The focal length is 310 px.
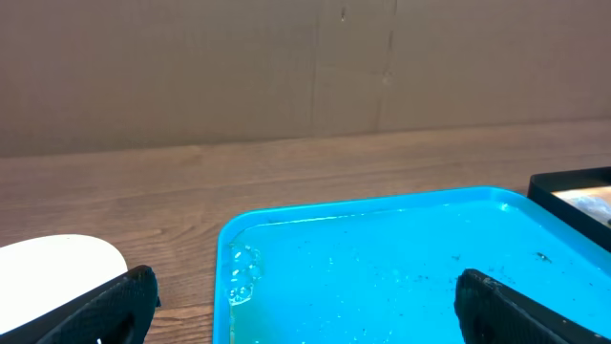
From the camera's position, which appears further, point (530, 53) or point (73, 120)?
point (530, 53)

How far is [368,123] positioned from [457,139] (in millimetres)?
191

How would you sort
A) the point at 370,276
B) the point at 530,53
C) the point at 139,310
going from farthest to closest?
1. the point at 530,53
2. the point at 370,276
3. the point at 139,310

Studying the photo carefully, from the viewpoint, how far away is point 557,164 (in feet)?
1.815

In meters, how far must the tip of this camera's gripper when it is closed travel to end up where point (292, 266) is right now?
0.241

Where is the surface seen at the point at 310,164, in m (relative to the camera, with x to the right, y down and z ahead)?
(0.006, -0.014, 0.538)

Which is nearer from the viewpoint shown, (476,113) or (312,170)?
(312,170)

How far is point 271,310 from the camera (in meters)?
0.280

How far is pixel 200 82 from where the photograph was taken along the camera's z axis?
54.7 cm

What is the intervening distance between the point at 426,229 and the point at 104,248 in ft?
1.157

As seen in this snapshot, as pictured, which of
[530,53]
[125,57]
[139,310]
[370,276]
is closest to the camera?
[139,310]

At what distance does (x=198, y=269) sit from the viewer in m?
0.325

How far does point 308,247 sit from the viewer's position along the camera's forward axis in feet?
1.162

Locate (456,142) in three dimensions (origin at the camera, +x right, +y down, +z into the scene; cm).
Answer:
(30.7, -6.2, 63.3)

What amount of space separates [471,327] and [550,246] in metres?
0.365

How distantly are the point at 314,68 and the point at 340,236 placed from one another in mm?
336

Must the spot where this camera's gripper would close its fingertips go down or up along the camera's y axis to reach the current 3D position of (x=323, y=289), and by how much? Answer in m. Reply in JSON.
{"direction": "down", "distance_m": 0.080}

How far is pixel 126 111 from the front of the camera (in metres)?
0.548

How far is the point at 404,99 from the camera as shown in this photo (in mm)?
641

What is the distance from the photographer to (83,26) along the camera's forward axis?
0.473 meters

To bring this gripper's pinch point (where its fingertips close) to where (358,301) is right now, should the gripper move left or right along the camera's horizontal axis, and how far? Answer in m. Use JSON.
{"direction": "right", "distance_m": 0.049}

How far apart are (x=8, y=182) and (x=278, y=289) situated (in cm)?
46.9

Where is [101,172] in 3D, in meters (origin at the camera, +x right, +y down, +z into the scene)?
(-0.335, -0.001, 0.502)

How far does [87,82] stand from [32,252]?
33.2 centimetres

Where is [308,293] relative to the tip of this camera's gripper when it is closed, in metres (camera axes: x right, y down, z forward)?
(0.003, 0.082, 0.202)

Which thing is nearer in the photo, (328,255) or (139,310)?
(139,310)

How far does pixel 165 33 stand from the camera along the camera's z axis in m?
0.498
